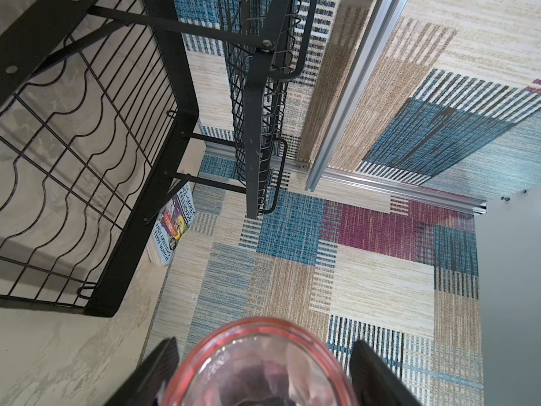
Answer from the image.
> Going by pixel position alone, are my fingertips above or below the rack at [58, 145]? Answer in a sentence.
In the image, the fingertips are below the rack at [58, 145].
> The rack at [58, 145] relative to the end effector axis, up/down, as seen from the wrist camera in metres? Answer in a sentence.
That's 0.023 m up, gripper frame.
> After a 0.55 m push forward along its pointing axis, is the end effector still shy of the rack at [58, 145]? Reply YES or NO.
NO
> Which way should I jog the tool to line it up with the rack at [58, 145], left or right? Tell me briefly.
Left.
